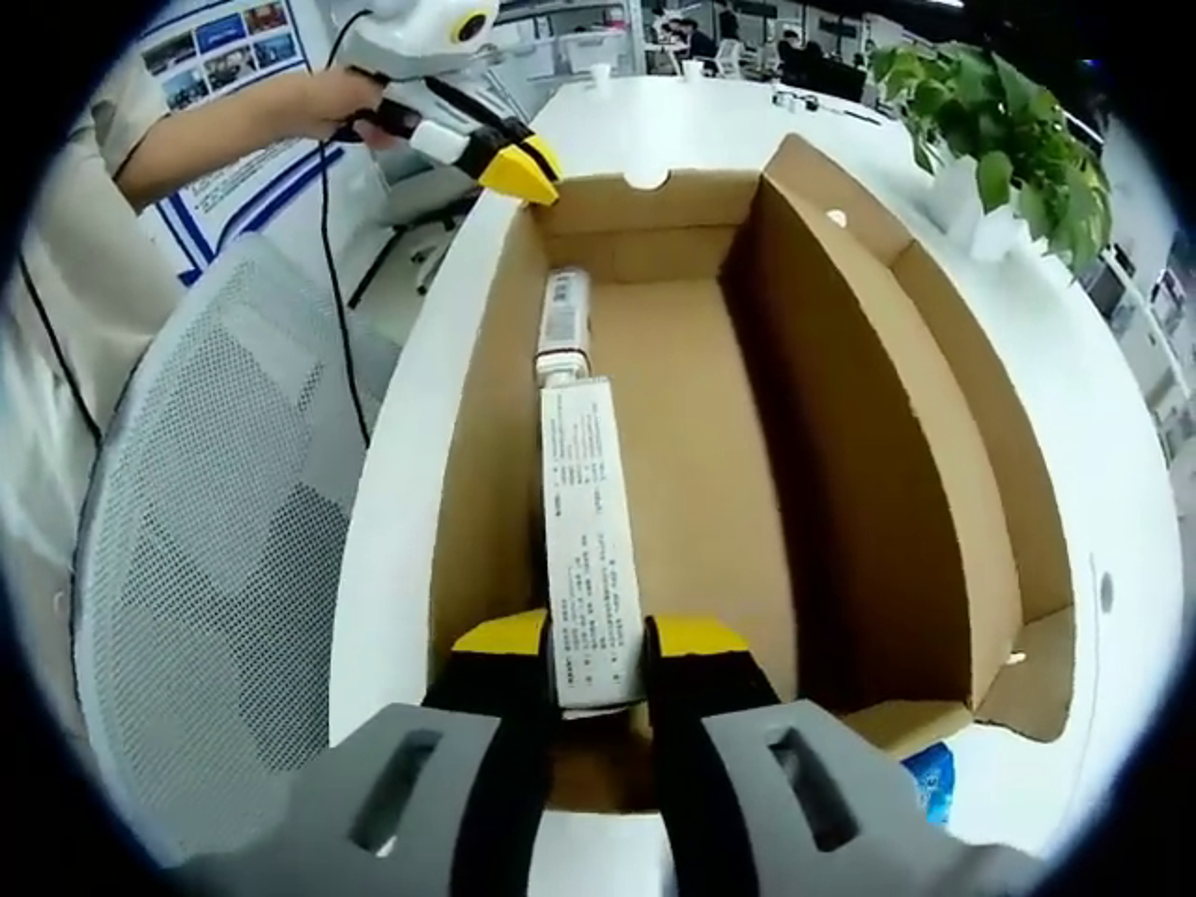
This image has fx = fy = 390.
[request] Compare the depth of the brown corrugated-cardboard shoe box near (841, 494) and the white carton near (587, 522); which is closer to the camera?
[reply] The white carton.
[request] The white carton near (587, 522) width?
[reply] Roughly 2.6 centimetres.
